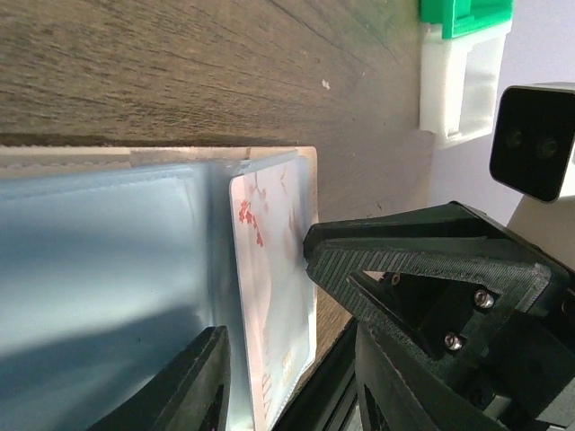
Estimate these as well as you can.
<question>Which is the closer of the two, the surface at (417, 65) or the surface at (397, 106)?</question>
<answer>The surface at (397, 106) is closer to the camera.</answer>
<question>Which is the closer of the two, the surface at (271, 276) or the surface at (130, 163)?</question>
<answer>The surface at (130, 163) is closer to the camera.</answer>
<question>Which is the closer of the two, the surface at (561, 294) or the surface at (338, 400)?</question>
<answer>The surface at (561, 294) is closer to the camera.</answer>
